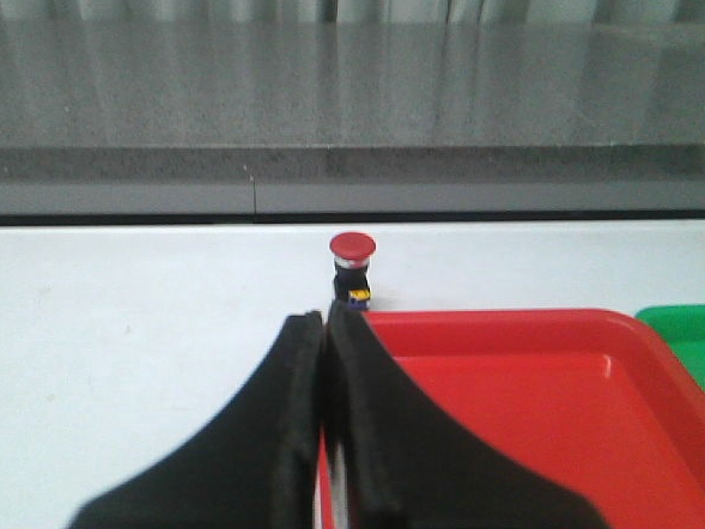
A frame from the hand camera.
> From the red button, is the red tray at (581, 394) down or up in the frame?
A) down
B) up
A
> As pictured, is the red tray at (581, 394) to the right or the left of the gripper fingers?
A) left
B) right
B
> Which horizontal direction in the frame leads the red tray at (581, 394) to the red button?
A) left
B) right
A
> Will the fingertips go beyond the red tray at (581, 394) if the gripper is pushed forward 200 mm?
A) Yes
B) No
B
